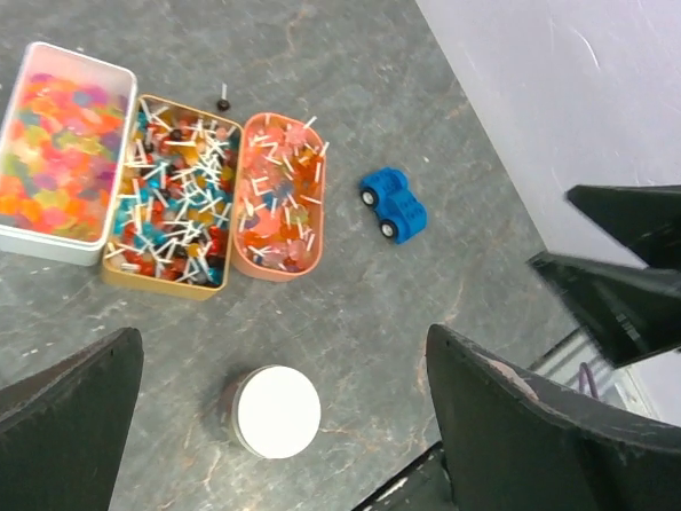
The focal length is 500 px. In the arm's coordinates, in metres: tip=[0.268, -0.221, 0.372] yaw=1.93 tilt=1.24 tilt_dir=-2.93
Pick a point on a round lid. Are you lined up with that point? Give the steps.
Round lid: at (278, 407)
Where the gripper would land if lowered vertically: (135, 410)
Gap right in the image ≈ 0.119 m
Gap up in the image ≈ 0.002 m
Image right, in the arm's axes = (cos(yaw), sin(yaw)) = (cos(1.93), sin(1.93)) = (-0.352, 0.936)
Image up, in the arm's axes = (-sin(yaw), cos(yaw)) = (-0.936, -0.352)
Move = gap right · image right + gap up · image up = 0.119 · (-0.352, 0.936) + 0.002 · (-0.936, -0.352) = (-0.044, 0.111) m
Target = tip + move = (0.268, -0.221) + (-0.044, 0.111) = (0.224, -0.110) m
Distance to move = √((-0.044)² + 0.111²) = 0.119 m
Lined up (within 0.02 m)? 0.119 ≥ 0.02, so no
